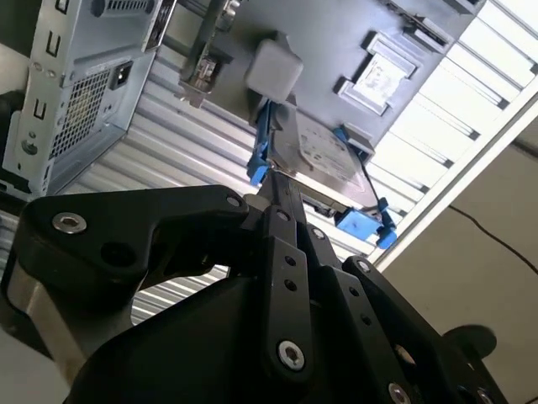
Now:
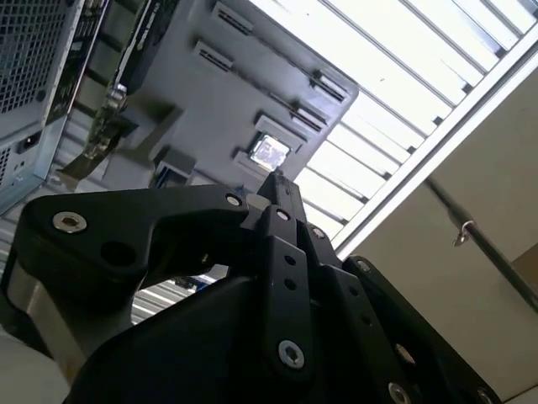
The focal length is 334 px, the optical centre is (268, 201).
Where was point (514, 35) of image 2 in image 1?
out of view
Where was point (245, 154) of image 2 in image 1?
[352, 83]
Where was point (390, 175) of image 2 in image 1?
[507, 103]
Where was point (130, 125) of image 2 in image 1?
[225, 58]
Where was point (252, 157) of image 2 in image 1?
[360, 86]
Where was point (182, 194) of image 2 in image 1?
on the gripper
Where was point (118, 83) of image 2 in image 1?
out of view
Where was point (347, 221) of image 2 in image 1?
[453, 163]
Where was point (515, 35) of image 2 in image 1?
out of view
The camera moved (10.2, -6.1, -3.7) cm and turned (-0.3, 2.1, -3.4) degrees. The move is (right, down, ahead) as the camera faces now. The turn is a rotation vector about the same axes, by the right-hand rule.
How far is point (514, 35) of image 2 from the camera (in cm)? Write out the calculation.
In image 1: out of view, so can't triangulate
Depth by eye ≈ 31.5 cm
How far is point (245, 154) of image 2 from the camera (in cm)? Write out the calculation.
In image 1: (352, 83)
Lens distortion: small
Without the rotation = (352, 83) rotated by (0.3, -2.1, 3.4) degrees = (346, 87)
Disparity in x = 346 - 245 = 101 px
Pixels from centre = 346 - 268 = 78 px
Depth = (focal length * move right - pixels from centre * move ahead) / disparity = (334 * 10.2 - 78 * (-3.7)) / 101 = (3406.8 - (-288.6)) / 101 = 3695.4 / 101 = 36.6 cm
